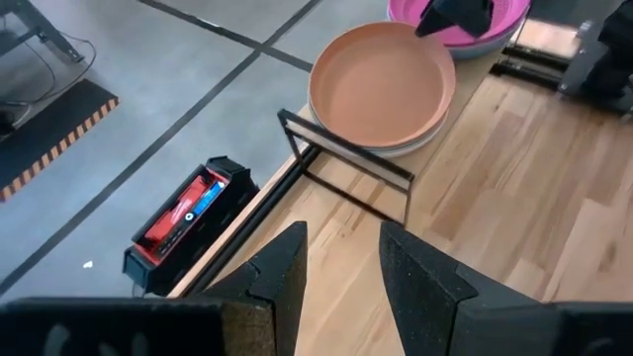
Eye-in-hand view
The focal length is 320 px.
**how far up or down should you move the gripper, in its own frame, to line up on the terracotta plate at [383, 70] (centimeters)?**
4.8 centimeters up.

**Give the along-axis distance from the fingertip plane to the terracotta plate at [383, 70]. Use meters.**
Approximately 0.362 meters.

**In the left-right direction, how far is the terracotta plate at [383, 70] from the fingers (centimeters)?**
7.6 centimeters to the right.

